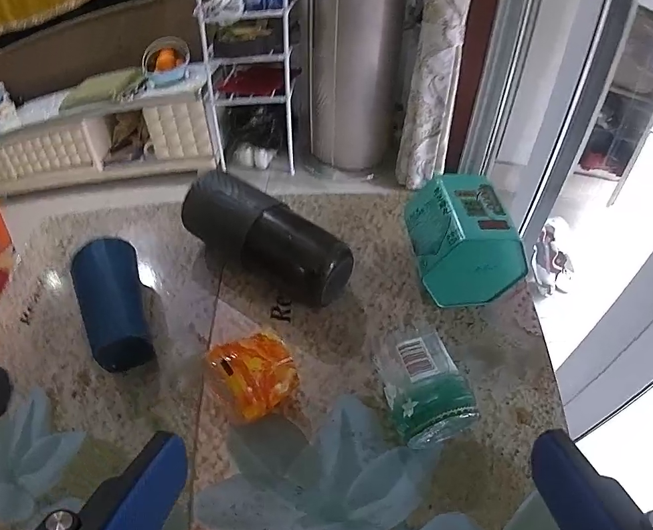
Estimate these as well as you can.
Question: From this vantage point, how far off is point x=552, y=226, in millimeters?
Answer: about 1367 mm

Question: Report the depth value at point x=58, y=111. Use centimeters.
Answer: about 150.0 cm

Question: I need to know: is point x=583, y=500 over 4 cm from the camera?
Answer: yes

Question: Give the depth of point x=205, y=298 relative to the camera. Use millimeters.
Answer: about 401 mm

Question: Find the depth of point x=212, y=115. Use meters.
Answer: about 1.552 m

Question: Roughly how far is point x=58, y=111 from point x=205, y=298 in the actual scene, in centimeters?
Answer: about 174.5 cm

